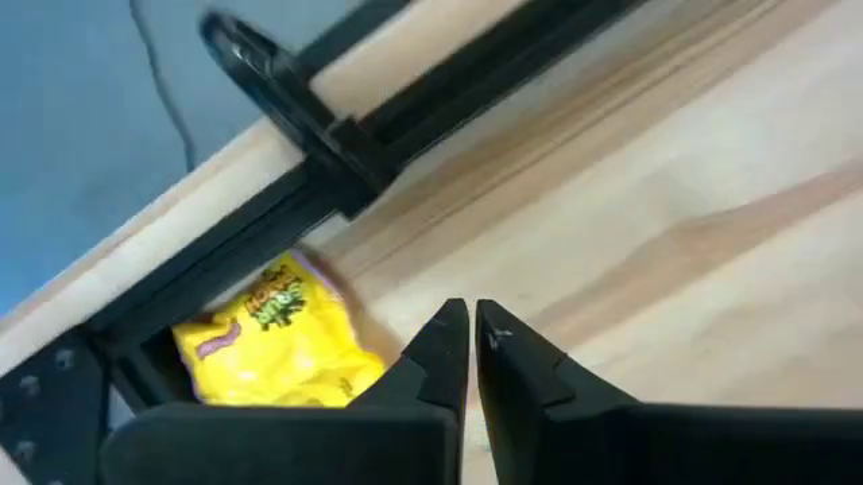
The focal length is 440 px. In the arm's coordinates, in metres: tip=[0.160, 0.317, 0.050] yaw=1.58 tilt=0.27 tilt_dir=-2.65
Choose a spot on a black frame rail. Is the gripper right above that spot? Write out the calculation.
Black frame rail: pixel (337, 135)
Where the gripper would land: (481, 281)
Error right in the image: about -0.042 m
Error up in the image: about 0.049 m
Image right, in the arm's axes = (cos(yaw), sin(yaw)) = (cos(1.58), sin(1.58)) = (-0.009, 1.000)
Image up, in the arm's axes = (-sin(yaw), cos(yaw)) = (-1.000, -0.009)
Move = error right * image right + error up * image up = -0.042 * (-0.009, 1.000) + 0.049 * (-1.000, -0.009) = (-0.049, -0.042) m
Goal = tip + move = (0.160, 0.317) + (-0.049, -0.042) = (0.111, 0.275) m
Distance to move = sqrt((-0.049)^2 + (-0.042)^2) = 0.065 m
Lined up (within 0.02 m)? 0.065 >= 0.02, so no
